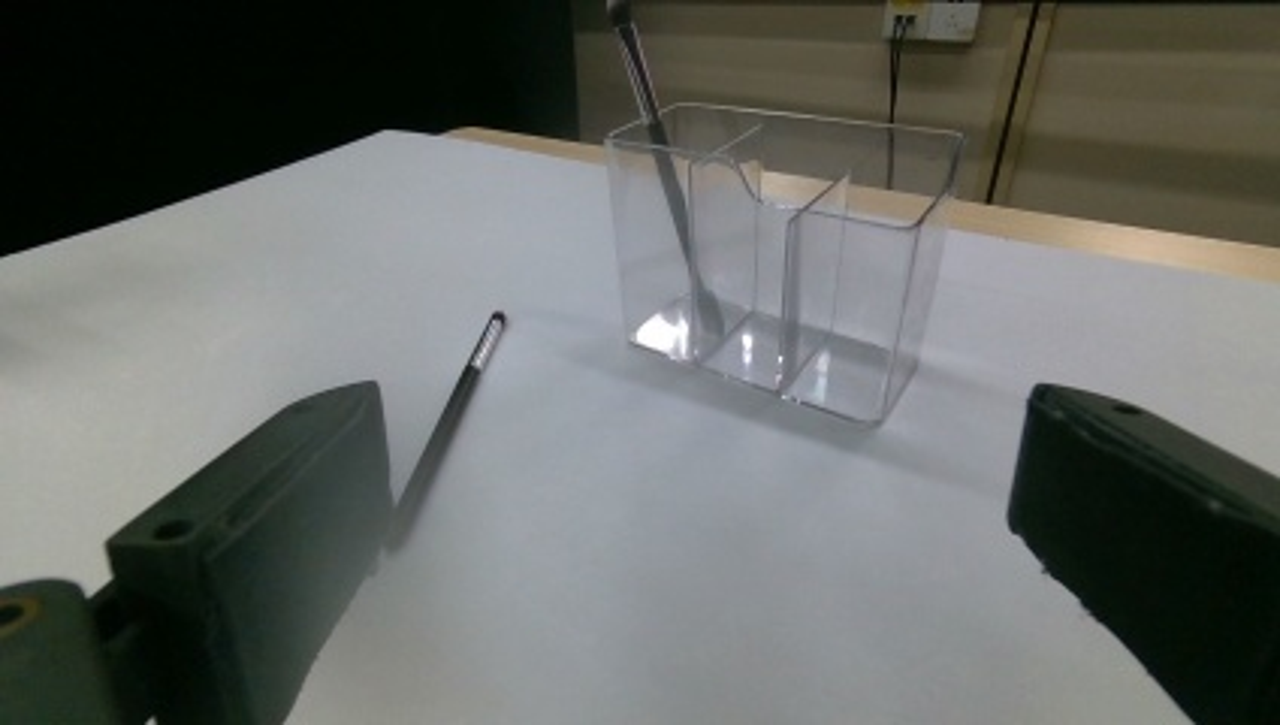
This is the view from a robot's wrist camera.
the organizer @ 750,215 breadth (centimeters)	13.1
